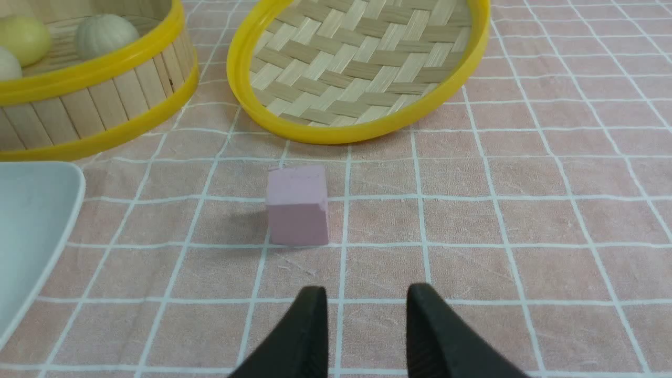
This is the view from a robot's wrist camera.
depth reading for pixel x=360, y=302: 26 cm
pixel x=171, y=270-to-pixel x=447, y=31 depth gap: 10 cm
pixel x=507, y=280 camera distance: 27 cm
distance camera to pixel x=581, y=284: 26 cm
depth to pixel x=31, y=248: 30 cm
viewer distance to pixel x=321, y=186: 28 cm
